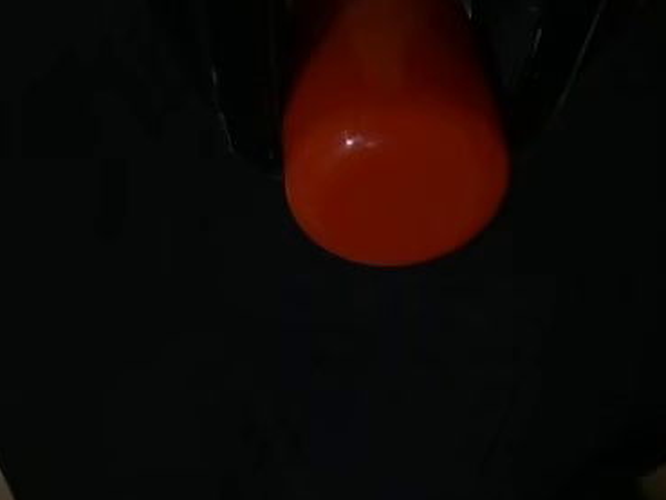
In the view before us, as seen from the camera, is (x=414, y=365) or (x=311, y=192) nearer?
(x=311, y=192)

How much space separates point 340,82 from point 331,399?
2.067 ft

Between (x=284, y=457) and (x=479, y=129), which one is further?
(x=284, y=457)

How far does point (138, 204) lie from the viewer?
0.677 metres

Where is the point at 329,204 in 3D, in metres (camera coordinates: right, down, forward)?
(0.000, -0.005, 0.075)

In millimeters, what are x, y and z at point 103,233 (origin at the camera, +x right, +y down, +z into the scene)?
(-220, -15, 682)

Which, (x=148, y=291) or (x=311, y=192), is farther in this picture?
(x=148, y=291)

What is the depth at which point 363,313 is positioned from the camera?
0.675 metres

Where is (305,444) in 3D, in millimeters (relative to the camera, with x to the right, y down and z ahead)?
(-26, 188, 690)

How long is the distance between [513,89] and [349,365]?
0.615 metres

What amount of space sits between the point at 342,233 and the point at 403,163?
1.1cm

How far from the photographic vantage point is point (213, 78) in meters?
0.071

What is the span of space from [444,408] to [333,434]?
109mm

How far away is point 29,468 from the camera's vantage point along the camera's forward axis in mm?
721

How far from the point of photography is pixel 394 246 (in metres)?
0.079

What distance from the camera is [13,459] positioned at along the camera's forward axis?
2.367ft

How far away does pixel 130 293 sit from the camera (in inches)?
27.04

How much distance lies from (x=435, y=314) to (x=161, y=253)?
0.265m

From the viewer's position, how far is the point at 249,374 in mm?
689

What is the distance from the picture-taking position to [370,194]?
0.243 feet

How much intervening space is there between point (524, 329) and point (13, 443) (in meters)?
0.520
